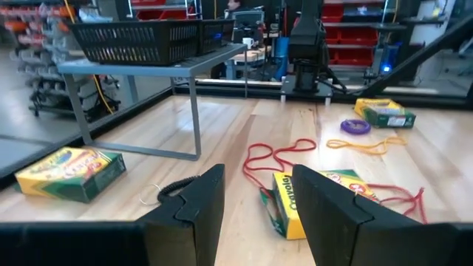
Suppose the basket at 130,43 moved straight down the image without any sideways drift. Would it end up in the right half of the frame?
no

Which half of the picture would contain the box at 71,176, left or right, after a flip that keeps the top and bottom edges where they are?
right

